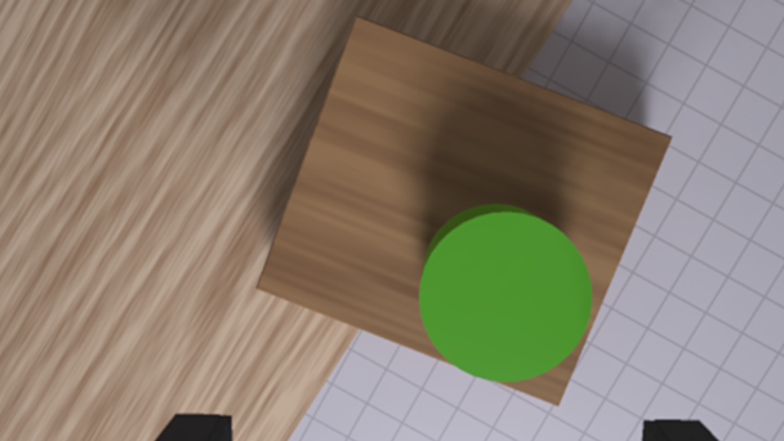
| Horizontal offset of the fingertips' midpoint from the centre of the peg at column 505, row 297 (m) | 0.031 |
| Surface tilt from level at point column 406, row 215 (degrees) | 0 |
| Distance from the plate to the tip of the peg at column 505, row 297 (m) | 0.031 |
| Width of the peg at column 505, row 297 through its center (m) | 0.038 |
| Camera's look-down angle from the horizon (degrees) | 84 |
